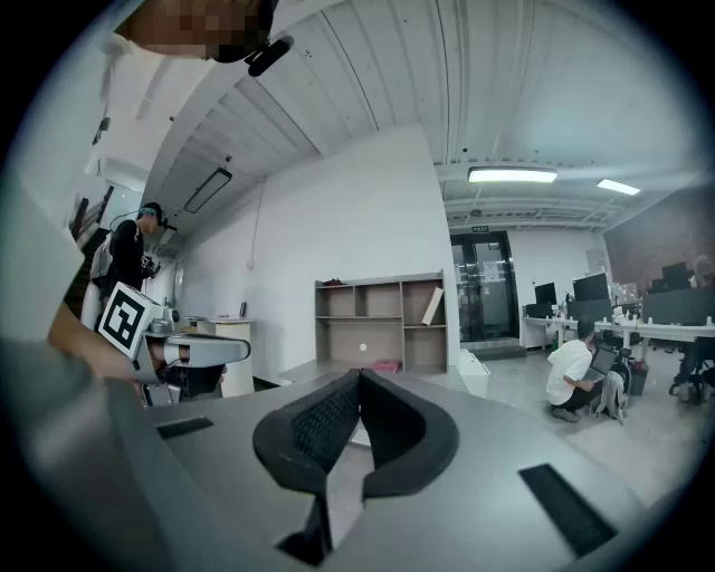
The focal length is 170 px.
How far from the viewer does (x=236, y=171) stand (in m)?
1.683

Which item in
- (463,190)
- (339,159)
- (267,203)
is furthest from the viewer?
(463,190)

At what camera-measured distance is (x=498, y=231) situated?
10.307ft

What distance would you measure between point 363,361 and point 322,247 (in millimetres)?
971

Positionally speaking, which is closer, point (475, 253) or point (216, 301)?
point (216, 301)

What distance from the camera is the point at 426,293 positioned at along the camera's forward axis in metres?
1.058

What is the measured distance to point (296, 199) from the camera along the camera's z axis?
5.238 ft

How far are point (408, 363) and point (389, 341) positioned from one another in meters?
0.199

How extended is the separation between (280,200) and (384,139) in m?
1.283

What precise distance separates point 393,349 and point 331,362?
1.543ft

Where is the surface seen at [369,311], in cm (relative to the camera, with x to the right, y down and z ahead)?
(6.1, 18.0, 119.0)

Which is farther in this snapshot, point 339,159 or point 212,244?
point 212,244

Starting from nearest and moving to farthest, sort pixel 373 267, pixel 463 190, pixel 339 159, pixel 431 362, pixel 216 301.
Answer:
1. pixel 431 362
2. pixel 373 267
3. pixel 339 159
4. pixel 216 301
5. pixel 463 190

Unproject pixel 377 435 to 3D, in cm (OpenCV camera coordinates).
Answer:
(1.0, 9.0, 8.1)

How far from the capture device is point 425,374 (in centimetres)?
86.2

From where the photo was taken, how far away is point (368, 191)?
1.305m

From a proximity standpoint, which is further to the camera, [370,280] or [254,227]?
[254,227]

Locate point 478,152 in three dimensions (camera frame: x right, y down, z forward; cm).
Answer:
(144.3, -163.6, 147.7)

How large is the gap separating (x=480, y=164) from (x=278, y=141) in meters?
2.517

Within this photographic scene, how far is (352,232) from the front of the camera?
1.306 metres

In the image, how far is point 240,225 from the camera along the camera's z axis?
1.952 m

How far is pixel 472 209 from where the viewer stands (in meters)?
2.239

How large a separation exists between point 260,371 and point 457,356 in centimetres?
182.4
